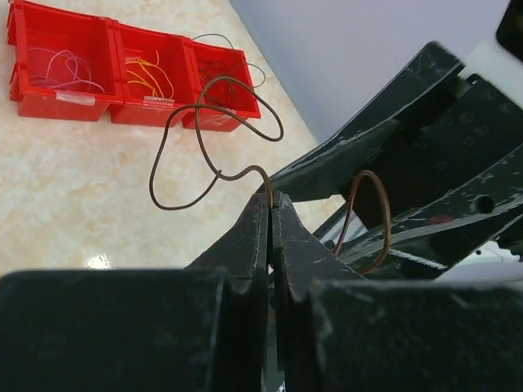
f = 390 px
Q: Depth estimate for the red plastic bin @ (65, 72), please. Answer in centimetres. Format: JSON
A: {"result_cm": 57.0}
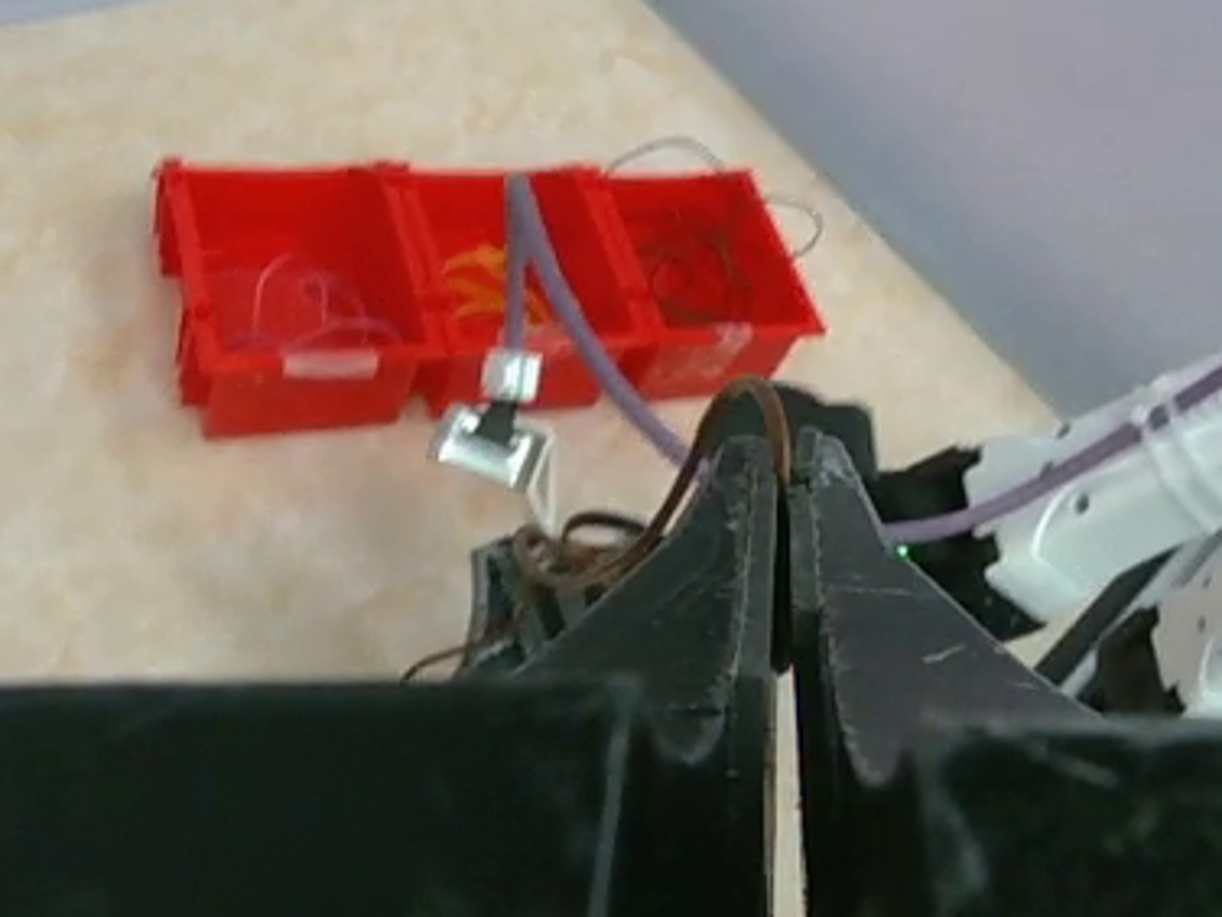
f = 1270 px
Q: Depth estimate for the red plastic bin @ (303, 294), please. Answer in centimetres. Format: JSON
A: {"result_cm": 74.2}
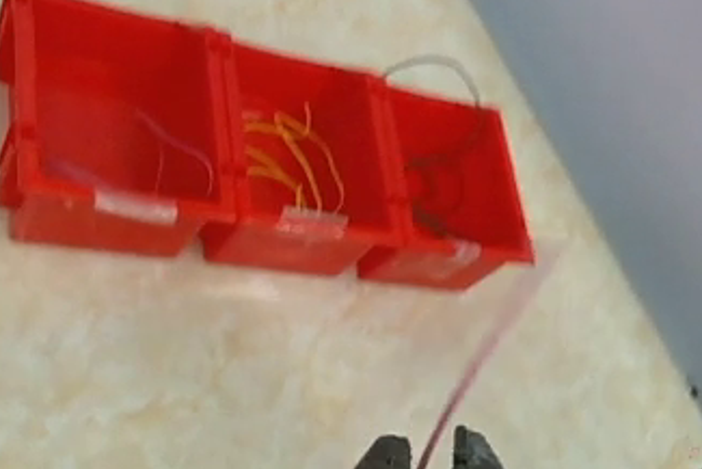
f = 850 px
Q: Depth estimate for the red plastic bin @ (113, 161), please. Answer in centimetres. Format: JSON
A: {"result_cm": 55.2}
